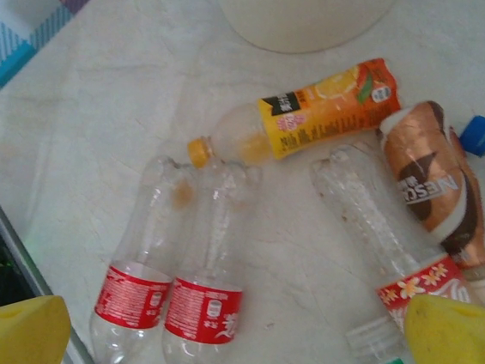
Input: Left or right: which way does the yellow cap @ <200, 152> travel to reach the red flowered label in this shot?
Output: right
Input: What horizontal direction, left or right, takes the blue cap @ <481, 136> to the yellow cap @ <200, 152> in this picture?
Output: left
Input: Vertical direction only, in the image: which way is the blue cap @ <481, 136> from the red flowered label, up or down?
Output: up
